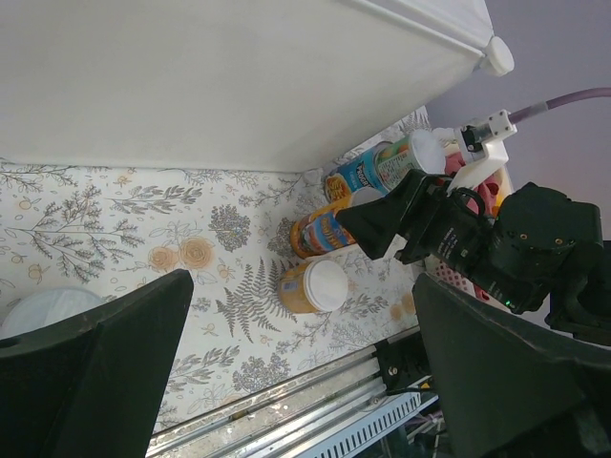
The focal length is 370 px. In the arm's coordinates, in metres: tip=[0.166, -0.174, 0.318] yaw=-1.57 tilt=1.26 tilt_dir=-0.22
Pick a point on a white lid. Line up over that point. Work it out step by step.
White lid: pixel (326, 279)
Going straight down, the gripper lands at: (131, 325)
Gap right in the image ≈ 0.201 m
Gap up in the image ≈ 0.062 m
Image right, in the arm's axes = (cos(yaw), sin(yaw)) = (cos(-1.57), sin(-1.57)) = (0.001, -1.000)
Image up, in the arm's axes = (-sin(yaw), cos(yaw)) = (1.000, 0.001)
Move = gap right × image right + gap up × image up = 0.201 × (0.001, -1.000) + 0.062 × (1.000, 0.001) = (0.062, -0.201) m
Target = tip + move = (0.166, -0.174) + (0.062, -0.201) = (0.228, -0.375) m
Length of the move = √(0.062² + (-0.201)²) = 0.210 m
Lined up to begin with (within 0.02 m)? 0.210 ≥ 0.02, so no
